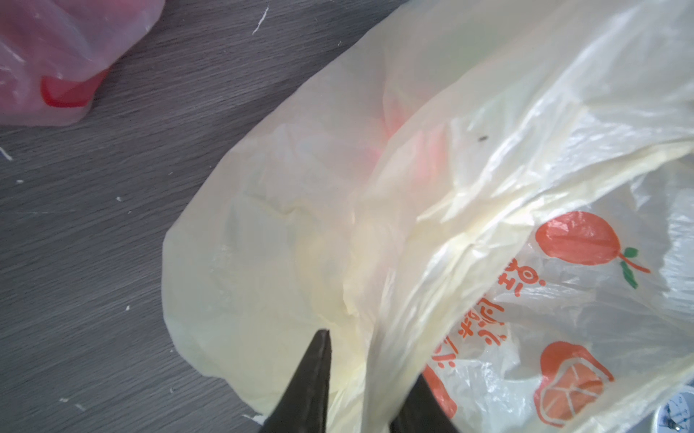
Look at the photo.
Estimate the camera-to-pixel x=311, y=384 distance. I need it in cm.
Looks like 6.7 cm.
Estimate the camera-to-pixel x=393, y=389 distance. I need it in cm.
Its depth is about 7.0 cm.
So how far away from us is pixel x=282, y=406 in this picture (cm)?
Somewhere near 6.0 cm.
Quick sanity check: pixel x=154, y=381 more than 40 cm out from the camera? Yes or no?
No.
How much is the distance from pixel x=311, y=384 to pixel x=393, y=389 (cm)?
Somewhere around 2.4 cm.
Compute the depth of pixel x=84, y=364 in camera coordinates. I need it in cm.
Roughly 16.7 cm.
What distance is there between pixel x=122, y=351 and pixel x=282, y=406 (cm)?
The distance is about 19.0 cm.
